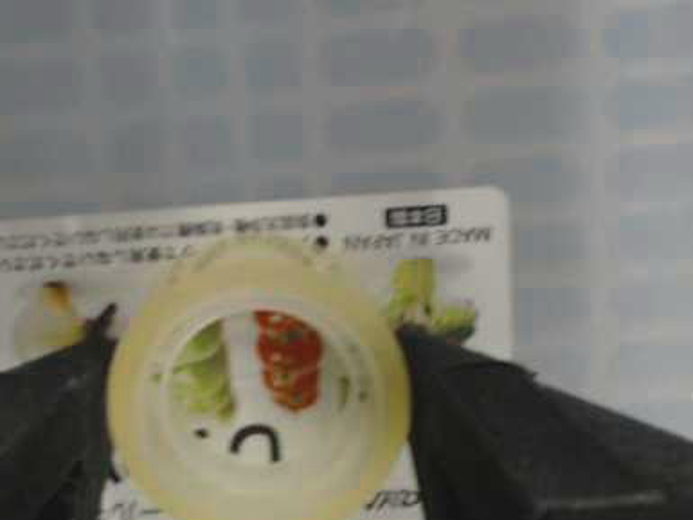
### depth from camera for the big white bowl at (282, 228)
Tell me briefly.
I don't see the big white bowl anywhere in the frame.

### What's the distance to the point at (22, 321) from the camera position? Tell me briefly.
Seen from the camera, the point at (22, 321) lies at a depth of 0.166 m.

